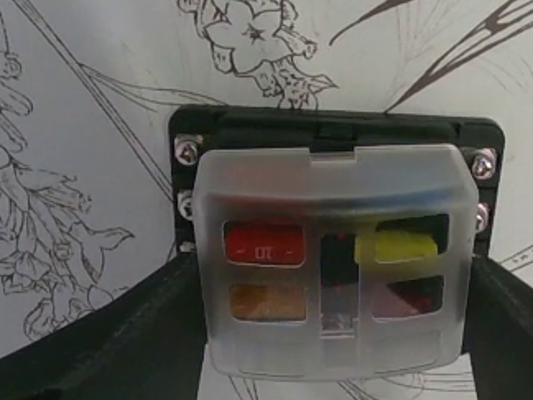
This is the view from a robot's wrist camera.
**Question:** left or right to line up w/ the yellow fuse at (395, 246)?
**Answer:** Right, I think.

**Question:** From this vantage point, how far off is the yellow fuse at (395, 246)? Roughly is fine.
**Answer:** That's 136mm.

